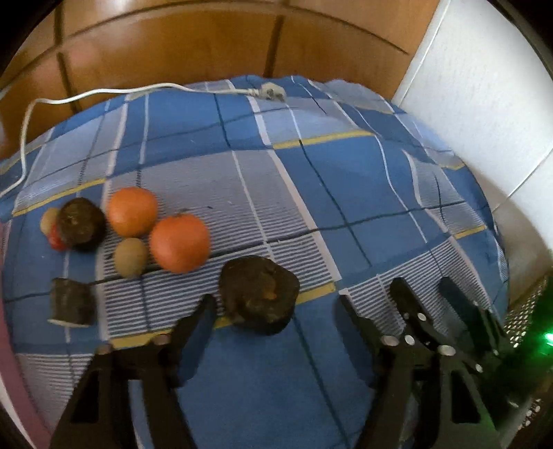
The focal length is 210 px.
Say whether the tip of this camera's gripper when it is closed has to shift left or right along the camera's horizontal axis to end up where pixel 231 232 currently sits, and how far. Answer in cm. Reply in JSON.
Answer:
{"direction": "left", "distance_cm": 3.2}

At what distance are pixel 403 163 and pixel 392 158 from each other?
0.71 inches

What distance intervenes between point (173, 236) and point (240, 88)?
29.1 cm

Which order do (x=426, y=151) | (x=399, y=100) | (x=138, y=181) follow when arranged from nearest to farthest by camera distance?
(x=138, y=181) < (x=426, y=151) < (x=399, y=100)

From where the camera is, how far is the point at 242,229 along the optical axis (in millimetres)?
160

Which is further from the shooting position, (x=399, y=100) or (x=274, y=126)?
(x=399, y=100)

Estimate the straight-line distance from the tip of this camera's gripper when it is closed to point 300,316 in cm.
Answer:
2.4

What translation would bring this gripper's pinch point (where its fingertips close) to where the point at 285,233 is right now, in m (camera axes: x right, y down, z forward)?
(0.008, -0.040, 0.034)

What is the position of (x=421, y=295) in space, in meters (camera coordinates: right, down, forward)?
(0.138, 0.051, 0.160)

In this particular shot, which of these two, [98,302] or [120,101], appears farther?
[120,101]

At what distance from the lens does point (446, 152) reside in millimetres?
340

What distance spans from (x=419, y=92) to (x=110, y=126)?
68.9 centimetres

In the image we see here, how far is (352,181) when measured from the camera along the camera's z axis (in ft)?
0.70

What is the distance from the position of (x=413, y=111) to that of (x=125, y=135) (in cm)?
65.5

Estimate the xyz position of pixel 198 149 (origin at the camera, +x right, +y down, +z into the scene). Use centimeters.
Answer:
(-7.8, -9.4, 19.4)

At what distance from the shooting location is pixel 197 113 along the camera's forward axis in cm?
20.8

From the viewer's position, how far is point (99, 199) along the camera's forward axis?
146 millimetres

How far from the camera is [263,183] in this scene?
0.611ft

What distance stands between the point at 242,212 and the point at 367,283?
0.12 meters

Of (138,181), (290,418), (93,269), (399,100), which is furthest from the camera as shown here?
(399,100)

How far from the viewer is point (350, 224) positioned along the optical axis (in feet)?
0.60

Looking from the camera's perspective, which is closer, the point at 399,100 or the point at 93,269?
the point at 93,269

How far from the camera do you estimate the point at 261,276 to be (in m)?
0.12

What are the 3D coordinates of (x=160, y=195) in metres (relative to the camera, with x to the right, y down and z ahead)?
(-0.098, -0.039, 0.161)

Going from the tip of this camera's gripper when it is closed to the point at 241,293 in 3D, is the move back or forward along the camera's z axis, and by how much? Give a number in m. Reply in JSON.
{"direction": "back", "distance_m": 0.022}

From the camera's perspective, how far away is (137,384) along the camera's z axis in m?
0.09

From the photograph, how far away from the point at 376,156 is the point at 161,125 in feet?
0.85
